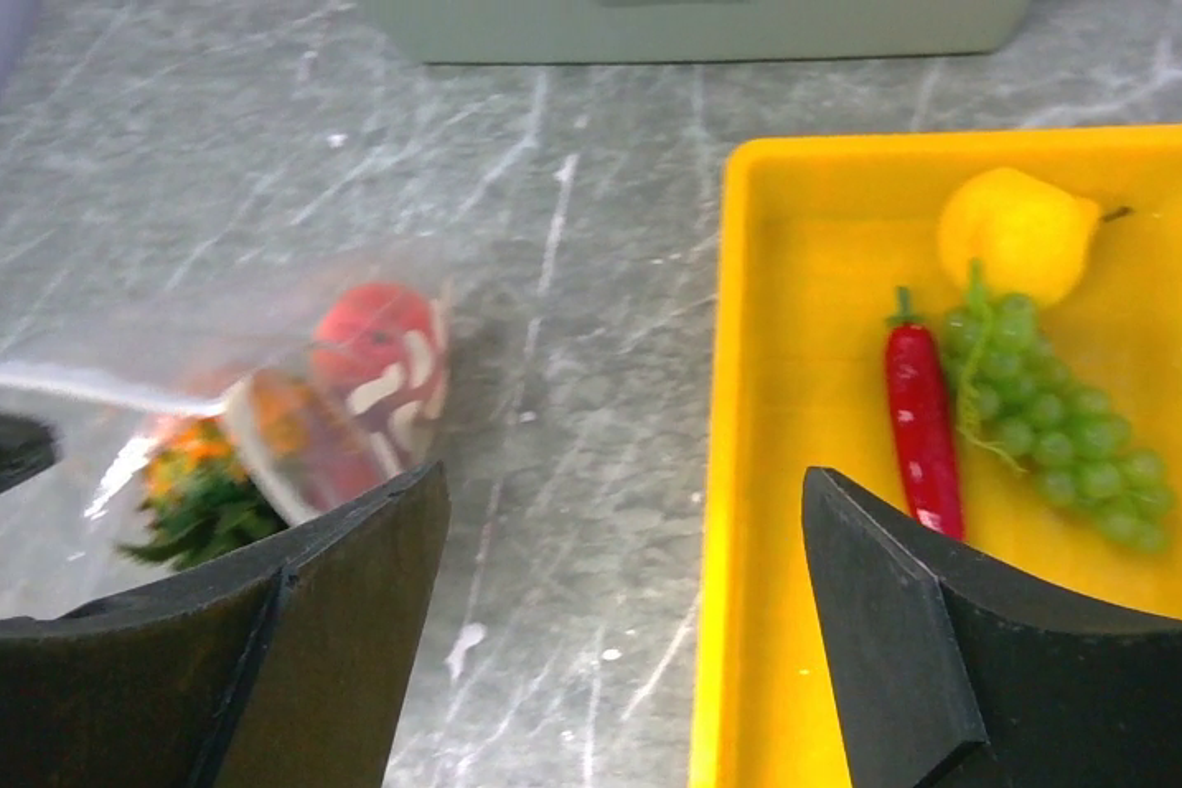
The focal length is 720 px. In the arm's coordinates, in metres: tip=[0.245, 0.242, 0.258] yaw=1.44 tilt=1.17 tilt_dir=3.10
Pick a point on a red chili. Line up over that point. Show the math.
Red chili: at (919, 403)
Going straight down, the gripper lands at: (731, 549)
Error right in the image: about 0.092 m
Error up in the image: about 0.073 m
Image right, in the arm's axes = (cos(yaw), sin(yaw)) = (cos(1.44), sin(1.44)) = (0.130, 0.991)
Image up, in the arm's axes = (-sin(yaw), cos(yaw)) = (-0.991, 0.130)
Move = error right * image right + error up * image up = 0.092 * (0.130, 0.991) + 0.073 * (-0.991, 0.130) = (-0.060, 0.101) m
Target = tip + move = (0.245, 0.242) + (-0.060, 0.101) = (0.185, 0.343) m
Distance to move = sqrt((-0.060)^2 + 0.101^2) = 0.117 m
Already lined up (within 0.02 m)? 0.117 >= 0.02, so no
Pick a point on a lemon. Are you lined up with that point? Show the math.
Lemon: at (1016, 223)
Going straight down, the gripper lands at: (731, 549)
Error right in the image: about 0.139 m
Error up in the image: about 0.147 m
Image right, in the arm's axes = (cos(yaw), sin(yaw)) = (cos(1.44), sin(1.44)) = (0.130, 0.991)
Image up, in the arm's axes = (-sin(yaw), cos(yaw)) = (-0.991, 0.130)
Move = error right * image right + error up * image up = 0.139 * (0.130, 0.991) + 0.147 * (-0.991, 0.130) = (-0.128, 0.157) m
Target = tip + move = (0.245, 0.242) + (-0.128, 0.157) = (0.117, 0.399) m
Distance to move = sqrt((-0.128)^2 + 0.157^2) = 0.203 m
Lined up (within 0.02 m)? 0.203 >= 0.02, so no
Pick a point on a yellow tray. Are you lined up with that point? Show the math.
Yellow tray: at (1166, 328)
Going straight down, the gripper lands at: (731, 549)
Error right in the image: about 0.223 m
Error up in the image: about 0.113 m
Image right, in the arm's axes = (cos(yaw), sin(yaw)) = (cos(1.44), sin(1.44)) = (0.130, 0.991)
Image up, in the arm's axes = (-sin(yaw), cos(yaw)) = (-0.991, 0.130)
Move = error right * image right + error up * image up = 0.223 * (0.130, 0.991) + 0.113 * (-0.991, 0.130) = (-0.083, 0.236) m
Target = tip + move = (0.245, 0.242) + (-0.083, 0.236) = (0.162, 0.478) m
Distance to move = sqrt((-0.083)^2 + 0.236^2) = 0.250 m
Lined up (within 0.02 m)? 0.250 >= 0.02, so no
